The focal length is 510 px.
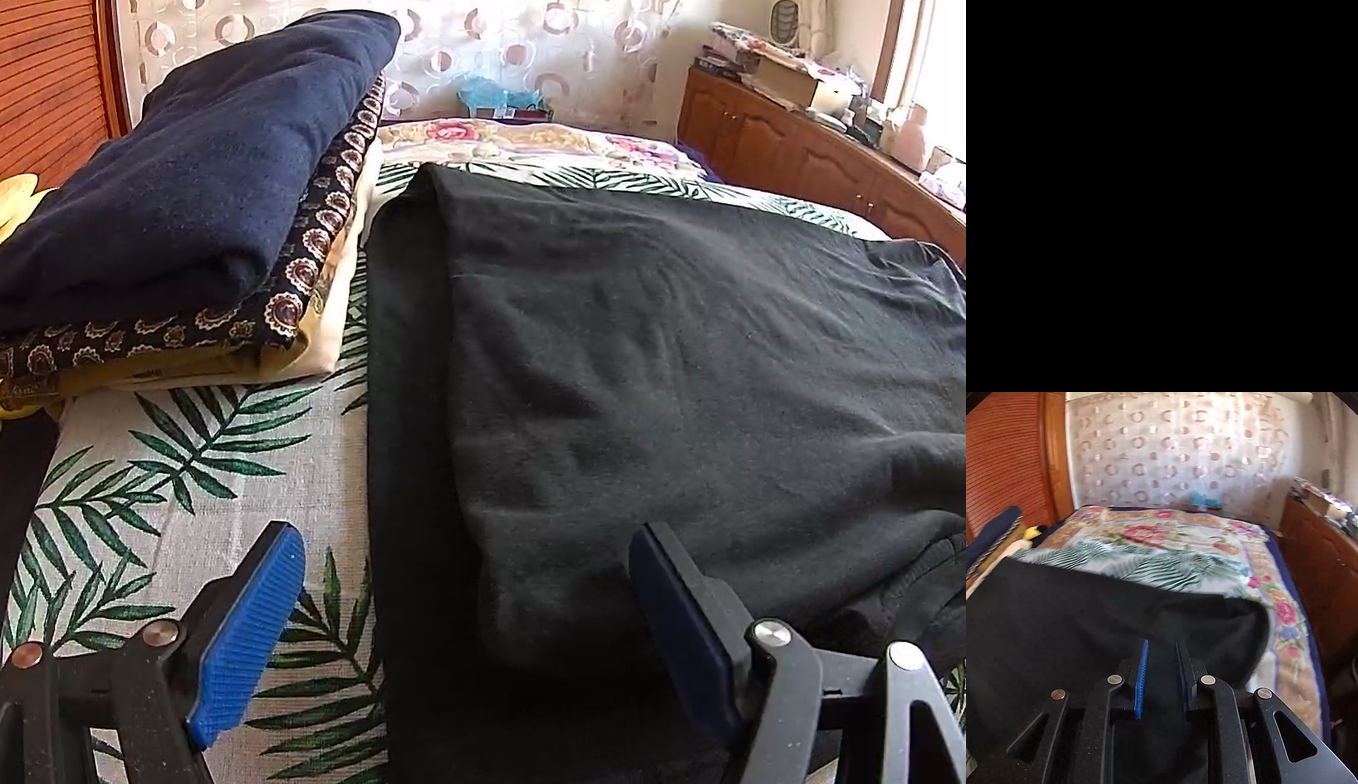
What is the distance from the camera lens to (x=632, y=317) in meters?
0.198

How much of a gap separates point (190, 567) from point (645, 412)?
150 mm

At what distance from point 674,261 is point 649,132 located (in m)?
2.142

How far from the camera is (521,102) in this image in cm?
171.4

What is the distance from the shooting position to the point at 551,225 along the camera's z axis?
23.8 centimetres

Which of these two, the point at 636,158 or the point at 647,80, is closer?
the point at 636,158

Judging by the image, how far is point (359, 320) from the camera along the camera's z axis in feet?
0.697

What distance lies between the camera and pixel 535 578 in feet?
0.378

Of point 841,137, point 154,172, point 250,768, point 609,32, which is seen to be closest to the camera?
point 250,768

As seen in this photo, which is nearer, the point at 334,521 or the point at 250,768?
the point at 250,768

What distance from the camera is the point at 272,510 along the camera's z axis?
0.471 feet

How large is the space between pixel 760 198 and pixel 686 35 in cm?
193.1

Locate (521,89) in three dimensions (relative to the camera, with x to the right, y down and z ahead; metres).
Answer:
(0.161, -1.188, 1.772)

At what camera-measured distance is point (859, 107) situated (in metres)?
1.245

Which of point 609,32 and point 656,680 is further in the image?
point 609,32

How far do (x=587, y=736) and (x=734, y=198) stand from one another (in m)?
0.408

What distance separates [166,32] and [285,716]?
2.107m

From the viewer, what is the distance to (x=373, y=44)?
253 millimetres

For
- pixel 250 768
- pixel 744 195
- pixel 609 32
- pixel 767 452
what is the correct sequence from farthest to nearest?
pixel 609 32, pixel 744 195, pixel 767 452, pixel 250 768

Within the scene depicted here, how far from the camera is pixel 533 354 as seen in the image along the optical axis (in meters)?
0.175

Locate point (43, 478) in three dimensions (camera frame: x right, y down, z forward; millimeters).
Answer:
(-161, 31, 136)

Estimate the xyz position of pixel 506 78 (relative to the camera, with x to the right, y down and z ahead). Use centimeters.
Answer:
(9.9, -121.5, 173.4)

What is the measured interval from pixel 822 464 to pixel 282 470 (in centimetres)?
19.1
